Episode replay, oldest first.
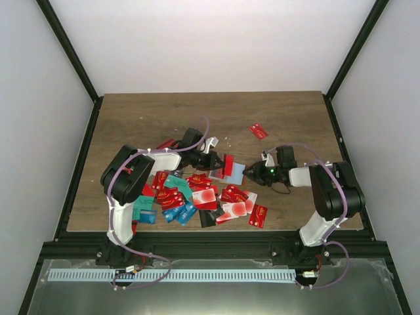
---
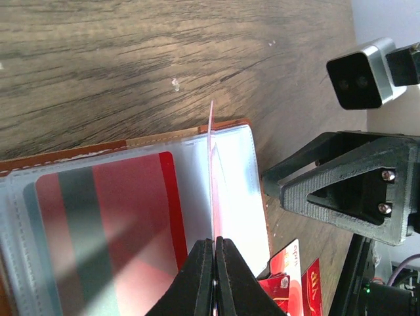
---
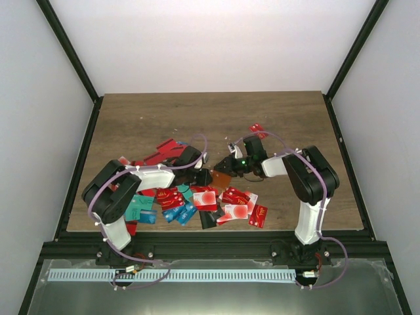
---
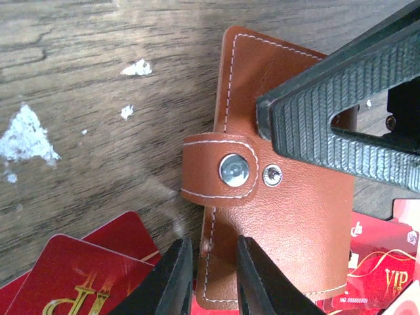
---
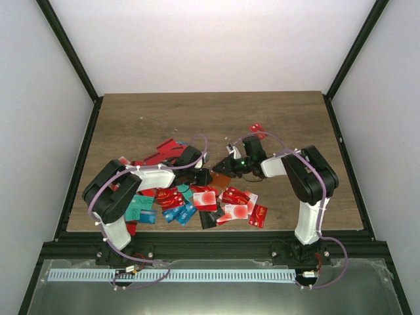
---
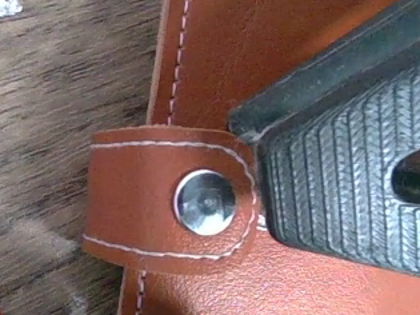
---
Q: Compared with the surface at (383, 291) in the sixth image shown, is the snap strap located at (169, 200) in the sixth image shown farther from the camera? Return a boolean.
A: False
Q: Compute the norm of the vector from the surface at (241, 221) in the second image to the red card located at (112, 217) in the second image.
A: Just about 3.3 inches.
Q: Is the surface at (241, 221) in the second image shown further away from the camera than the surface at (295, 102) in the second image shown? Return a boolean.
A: False
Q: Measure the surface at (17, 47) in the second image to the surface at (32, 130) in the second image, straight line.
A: They're about 1.1 inches apart.
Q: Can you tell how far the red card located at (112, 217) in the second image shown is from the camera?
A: Depth: 4.0 inches.
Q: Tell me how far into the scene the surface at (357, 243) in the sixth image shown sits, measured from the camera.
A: Estimated at 2.6 inches.
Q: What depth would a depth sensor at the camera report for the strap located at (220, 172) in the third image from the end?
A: About 3.0 inches.
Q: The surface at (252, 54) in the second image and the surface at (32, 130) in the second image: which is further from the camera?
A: The surface at (252, 54) in the second image is deeper.
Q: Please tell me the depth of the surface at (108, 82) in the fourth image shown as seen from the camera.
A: The camera is 3.4 inches from the surface at (108, 82) in the fourth image shown.
